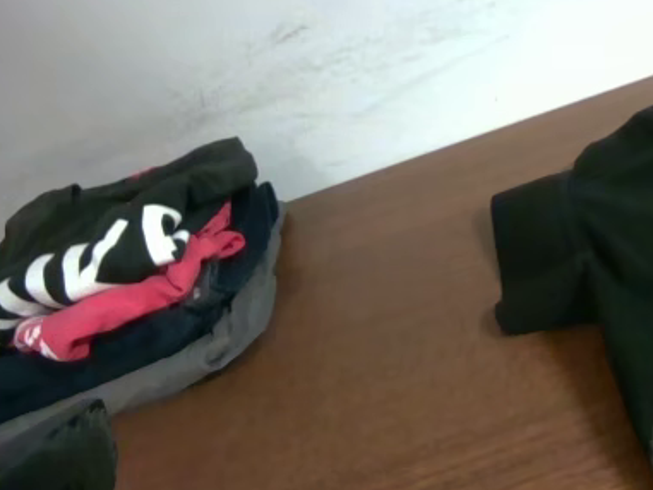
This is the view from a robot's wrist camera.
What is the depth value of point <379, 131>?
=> 61.2 cm
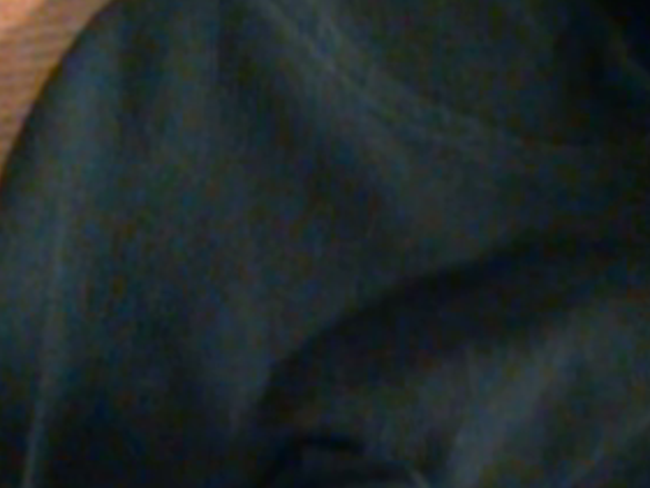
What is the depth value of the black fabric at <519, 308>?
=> 15.8 cm
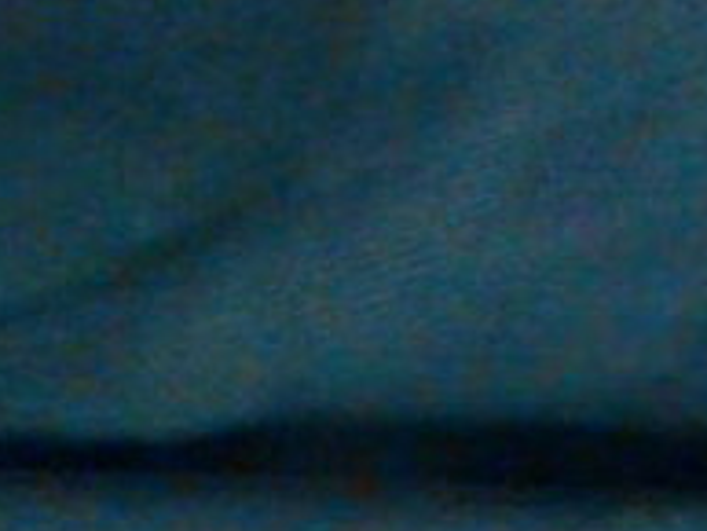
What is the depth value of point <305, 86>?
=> 21.4 cm
